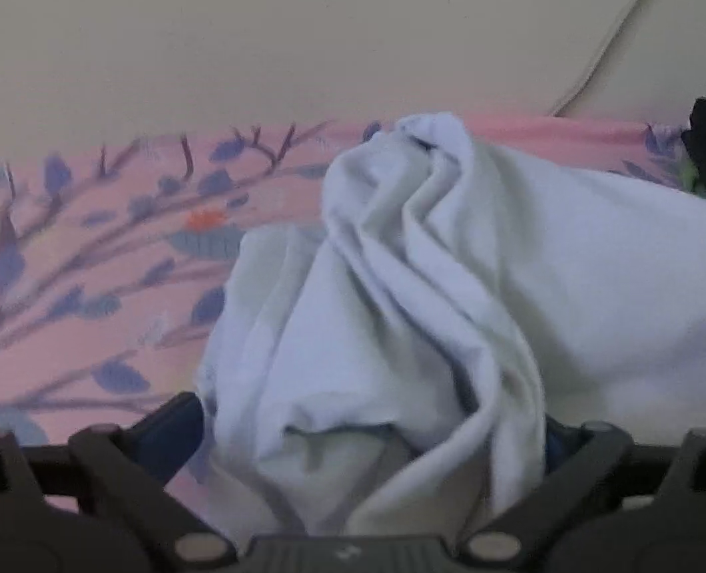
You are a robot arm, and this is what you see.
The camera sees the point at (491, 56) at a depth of 36.5 cm.
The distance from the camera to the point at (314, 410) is 11.8 cm.
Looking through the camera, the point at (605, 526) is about 5.9 cm away.
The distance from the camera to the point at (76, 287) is 23.1 cm.
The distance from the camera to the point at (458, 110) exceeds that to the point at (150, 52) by 6.8 cm.
